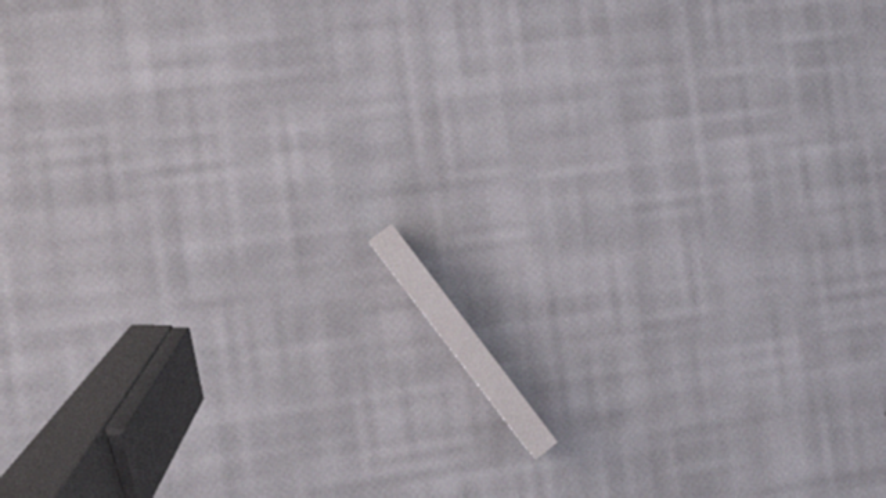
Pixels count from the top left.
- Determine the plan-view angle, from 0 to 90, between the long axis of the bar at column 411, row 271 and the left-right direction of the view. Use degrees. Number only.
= 53
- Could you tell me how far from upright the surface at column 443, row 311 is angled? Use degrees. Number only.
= 90
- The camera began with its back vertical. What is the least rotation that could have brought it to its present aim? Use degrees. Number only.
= 84
